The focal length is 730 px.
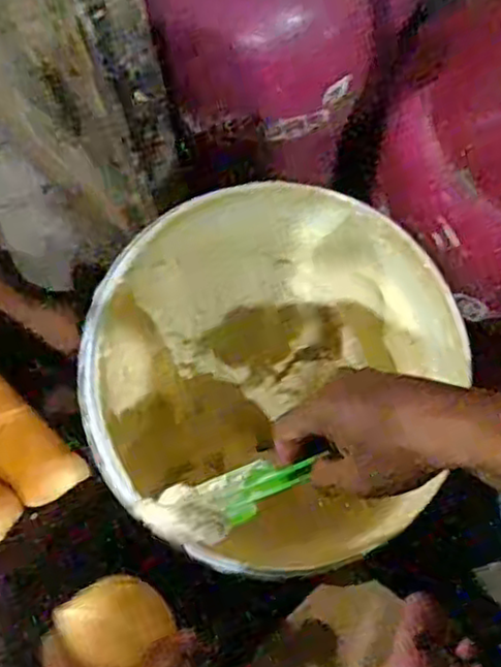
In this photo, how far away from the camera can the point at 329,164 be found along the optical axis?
73.3cm

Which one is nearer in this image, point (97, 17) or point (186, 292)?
point (97, 17)

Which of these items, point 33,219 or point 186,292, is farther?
point 33,219

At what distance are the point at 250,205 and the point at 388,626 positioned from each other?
0.359m

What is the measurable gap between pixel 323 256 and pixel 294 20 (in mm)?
203

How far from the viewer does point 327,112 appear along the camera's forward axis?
0.711m

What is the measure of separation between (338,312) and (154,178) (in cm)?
23.1

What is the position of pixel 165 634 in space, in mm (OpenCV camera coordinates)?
(-61, 214, 494)

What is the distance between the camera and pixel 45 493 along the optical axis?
2.047 feet

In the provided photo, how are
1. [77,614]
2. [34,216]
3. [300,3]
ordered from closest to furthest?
[77,614]
[300,3]
[34,216]

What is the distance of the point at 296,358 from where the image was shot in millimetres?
666

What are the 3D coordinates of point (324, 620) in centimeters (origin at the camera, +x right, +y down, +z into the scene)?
(6.2, 23.8, 57.6)

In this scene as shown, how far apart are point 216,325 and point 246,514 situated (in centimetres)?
22.5

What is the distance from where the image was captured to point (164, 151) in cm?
73.6

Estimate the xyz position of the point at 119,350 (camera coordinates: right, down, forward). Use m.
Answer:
(-0.113, 0.017, 0.644)

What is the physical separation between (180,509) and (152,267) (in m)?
0.222

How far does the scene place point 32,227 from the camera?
3.665 feet

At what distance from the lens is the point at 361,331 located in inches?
26.23

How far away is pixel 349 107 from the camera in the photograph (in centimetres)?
70.4

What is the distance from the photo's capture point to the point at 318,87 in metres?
0.705

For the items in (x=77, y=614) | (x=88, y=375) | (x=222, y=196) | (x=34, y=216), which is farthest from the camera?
(x=34, y=216)

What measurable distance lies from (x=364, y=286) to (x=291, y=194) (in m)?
0.111
